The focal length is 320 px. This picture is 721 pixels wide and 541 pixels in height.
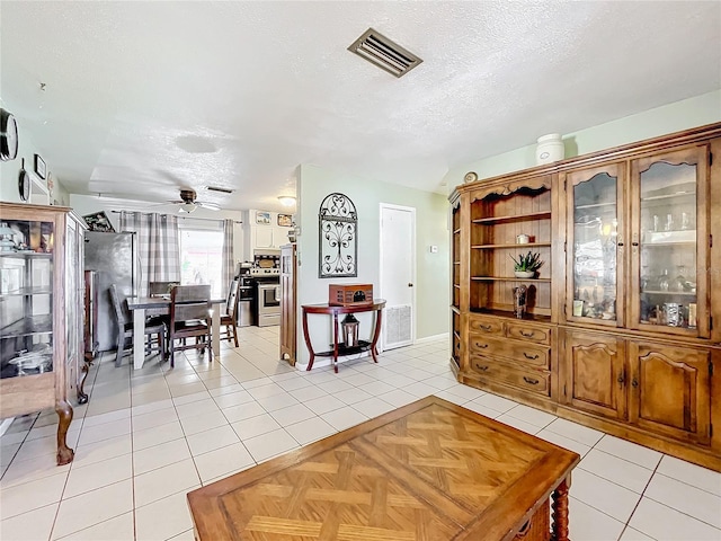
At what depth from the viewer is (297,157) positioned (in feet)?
12.3

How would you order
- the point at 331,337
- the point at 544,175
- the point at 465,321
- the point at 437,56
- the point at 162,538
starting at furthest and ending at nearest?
the point at 331,337, the point at 465,321, the point at 544,175, the point at 437,56, the point at 162,538

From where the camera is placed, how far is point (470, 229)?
3494 mm

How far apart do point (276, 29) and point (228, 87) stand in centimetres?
73

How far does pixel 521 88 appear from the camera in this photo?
232cm

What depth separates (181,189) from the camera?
504 cm

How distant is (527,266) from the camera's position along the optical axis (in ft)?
10.8

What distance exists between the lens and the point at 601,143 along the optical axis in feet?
9.68

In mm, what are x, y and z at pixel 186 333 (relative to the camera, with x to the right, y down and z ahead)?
(-2340, 841, 4285)

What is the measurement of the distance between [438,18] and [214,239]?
664 cm

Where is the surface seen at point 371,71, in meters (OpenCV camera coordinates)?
(0.07, -1.32, 2.11)

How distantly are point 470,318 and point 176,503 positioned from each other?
2.88 metres

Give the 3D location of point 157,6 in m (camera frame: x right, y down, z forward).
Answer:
(-0.99, -1.29, 1.55)

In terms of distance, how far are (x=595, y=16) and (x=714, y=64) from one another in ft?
3.76

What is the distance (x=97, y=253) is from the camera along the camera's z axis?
15.5 ft

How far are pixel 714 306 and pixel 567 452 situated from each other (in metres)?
1.68

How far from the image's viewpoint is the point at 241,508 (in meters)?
1.04

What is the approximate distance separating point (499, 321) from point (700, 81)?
2.30 metres

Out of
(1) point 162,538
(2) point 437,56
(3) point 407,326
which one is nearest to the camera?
(1) point 162,538

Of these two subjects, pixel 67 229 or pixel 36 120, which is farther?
pixel 36 120

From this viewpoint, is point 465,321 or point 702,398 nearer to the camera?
point 702,398

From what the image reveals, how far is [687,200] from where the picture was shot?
2.25 metres

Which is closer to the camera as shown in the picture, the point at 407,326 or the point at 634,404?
the point at 634,404
